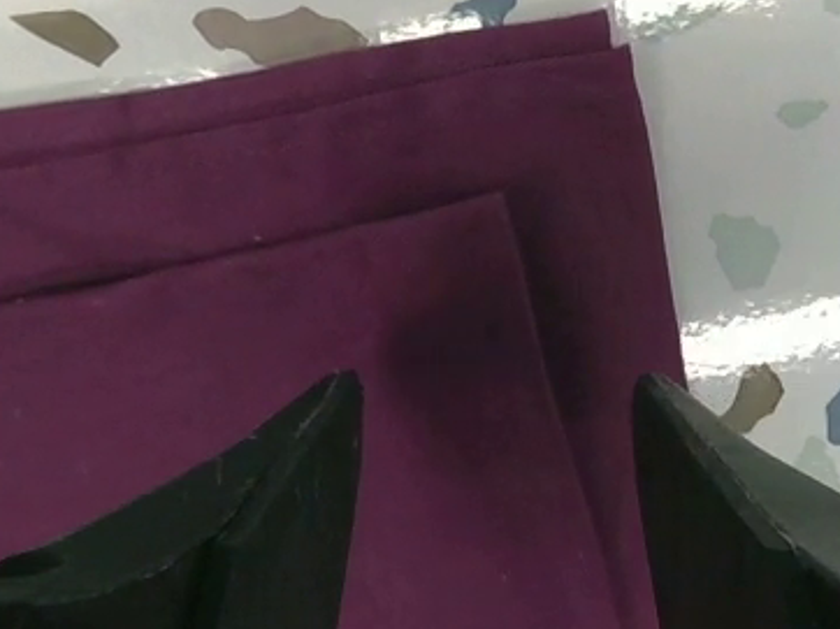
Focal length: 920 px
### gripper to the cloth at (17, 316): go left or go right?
Confirmed: left.

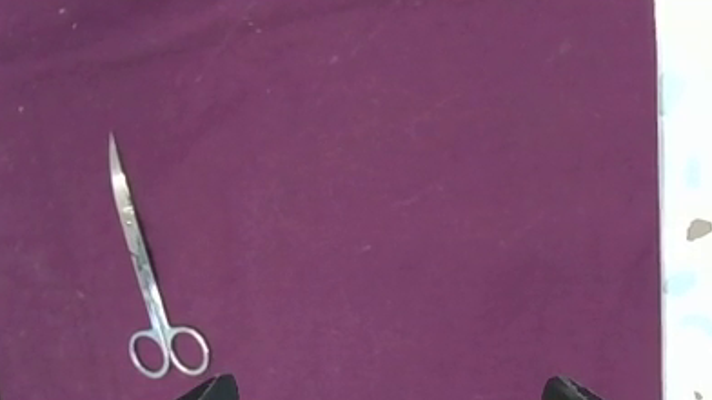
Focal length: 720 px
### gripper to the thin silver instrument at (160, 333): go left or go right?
Confirmed: left.

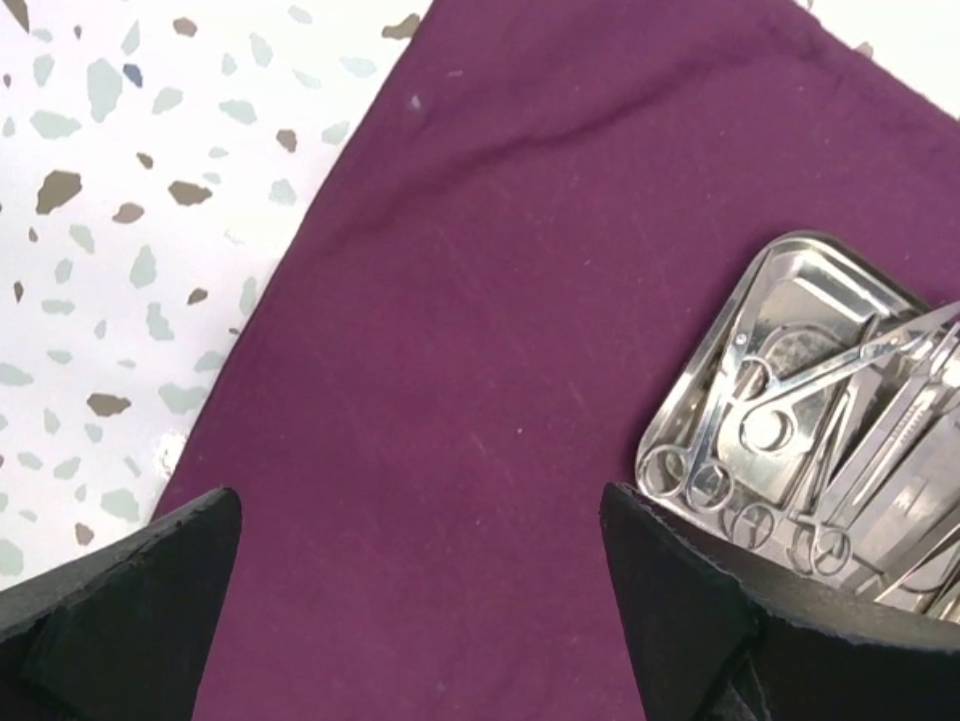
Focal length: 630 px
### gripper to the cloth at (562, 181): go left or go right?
Confirmed: right.

